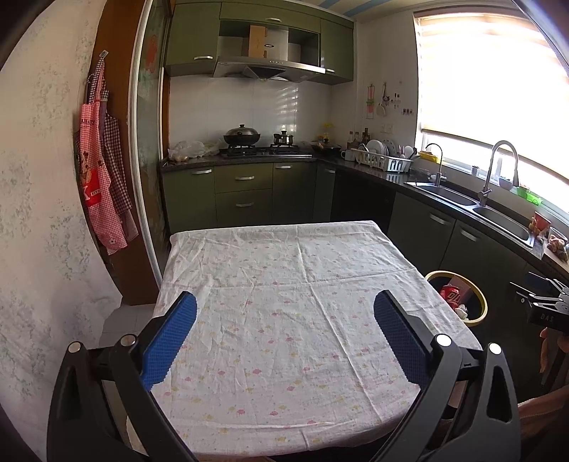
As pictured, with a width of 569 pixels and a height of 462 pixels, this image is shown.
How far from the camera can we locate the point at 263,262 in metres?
0.502

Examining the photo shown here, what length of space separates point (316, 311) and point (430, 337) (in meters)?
0.320

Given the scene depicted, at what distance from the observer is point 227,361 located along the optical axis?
0.885 ft

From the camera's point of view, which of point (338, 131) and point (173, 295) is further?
point (338, 131)

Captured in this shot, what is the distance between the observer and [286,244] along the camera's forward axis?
579mm

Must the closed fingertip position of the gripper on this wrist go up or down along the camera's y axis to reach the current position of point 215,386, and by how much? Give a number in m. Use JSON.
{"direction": "down", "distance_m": 0.168}

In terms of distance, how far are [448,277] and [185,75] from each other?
2331mm

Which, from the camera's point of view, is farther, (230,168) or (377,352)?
(230,168)

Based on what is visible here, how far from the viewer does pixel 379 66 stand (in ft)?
4.625

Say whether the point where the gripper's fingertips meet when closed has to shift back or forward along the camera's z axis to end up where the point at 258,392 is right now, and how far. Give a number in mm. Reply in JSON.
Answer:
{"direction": "forward", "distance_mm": 100}

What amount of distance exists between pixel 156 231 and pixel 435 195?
5.240ft

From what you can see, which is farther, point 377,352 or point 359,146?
point 359,146

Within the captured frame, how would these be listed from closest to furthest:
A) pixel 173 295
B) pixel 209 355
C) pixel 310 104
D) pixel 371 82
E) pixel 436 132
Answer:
pixel 209 355 → pixel 173 295 → pixel 436 132 → pixel 371 82 → pixel 310 104

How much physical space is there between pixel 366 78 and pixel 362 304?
7.048ft

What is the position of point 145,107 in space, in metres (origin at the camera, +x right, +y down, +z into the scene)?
(-0.815, -0.754, 0.950)

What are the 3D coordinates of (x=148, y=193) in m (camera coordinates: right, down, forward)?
(-0.783, -0.242, 1.093)

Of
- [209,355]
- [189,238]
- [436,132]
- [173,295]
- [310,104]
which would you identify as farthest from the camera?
[310,104]

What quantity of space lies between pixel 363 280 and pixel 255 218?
4.663 feet

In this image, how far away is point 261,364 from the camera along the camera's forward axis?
10.65 inches

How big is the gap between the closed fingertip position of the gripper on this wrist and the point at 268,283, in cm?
31.6

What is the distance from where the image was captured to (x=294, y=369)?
0.874 feet

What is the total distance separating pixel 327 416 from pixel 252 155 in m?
1.722

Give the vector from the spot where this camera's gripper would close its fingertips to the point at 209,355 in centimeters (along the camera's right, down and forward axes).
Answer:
(-10.6, 14.4, 14.4)

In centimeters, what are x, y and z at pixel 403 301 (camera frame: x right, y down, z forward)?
(24.7, 13.6, 38.5)

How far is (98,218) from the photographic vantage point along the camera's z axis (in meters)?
0.771

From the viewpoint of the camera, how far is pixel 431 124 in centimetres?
123.1

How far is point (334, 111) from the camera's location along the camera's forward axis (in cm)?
205.6
